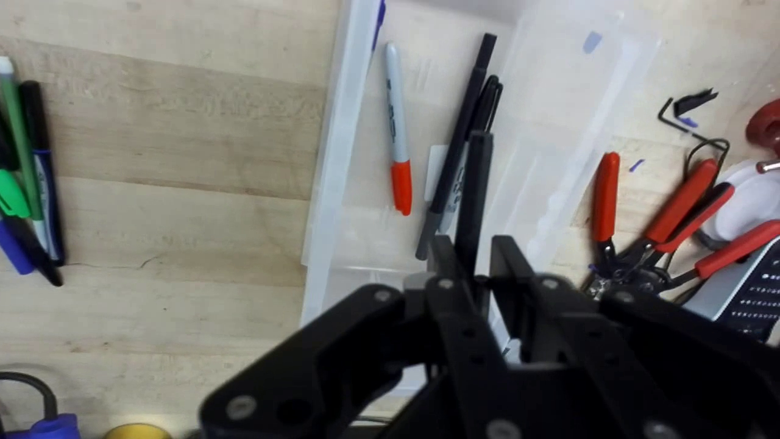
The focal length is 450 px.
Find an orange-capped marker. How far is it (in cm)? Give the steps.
Position in the image: (396, 115)
Opposite edges: (390, 43), (404, 215)
Apparent size = sqrt((404 - 390)^2 + (215 - 43)^2) = 173 px
Real size ≈ 13.2 cm
Depth = focal length * real size / apparent size = 450 * 13.2 / 173 = 34.3 cm
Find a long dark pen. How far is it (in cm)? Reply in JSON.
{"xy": [456, 147], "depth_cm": 34.6}
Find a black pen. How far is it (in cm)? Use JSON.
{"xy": [476, 188], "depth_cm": 15.7}
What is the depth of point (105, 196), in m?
0.335
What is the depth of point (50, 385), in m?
0.428
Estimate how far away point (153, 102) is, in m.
0.305
